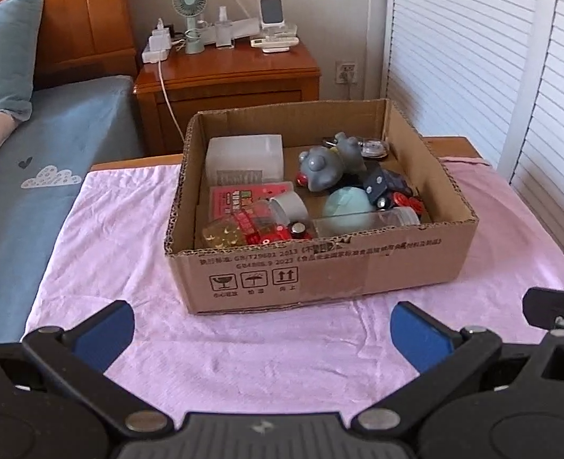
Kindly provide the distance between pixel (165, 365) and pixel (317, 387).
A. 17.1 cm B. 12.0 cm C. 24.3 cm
B.
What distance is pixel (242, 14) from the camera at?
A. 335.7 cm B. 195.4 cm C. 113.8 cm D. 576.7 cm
C.
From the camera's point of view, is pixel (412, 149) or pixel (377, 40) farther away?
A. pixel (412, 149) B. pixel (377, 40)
B.
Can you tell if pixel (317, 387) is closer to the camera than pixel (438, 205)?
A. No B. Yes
B.
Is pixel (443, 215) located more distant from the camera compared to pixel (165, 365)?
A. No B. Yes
B.
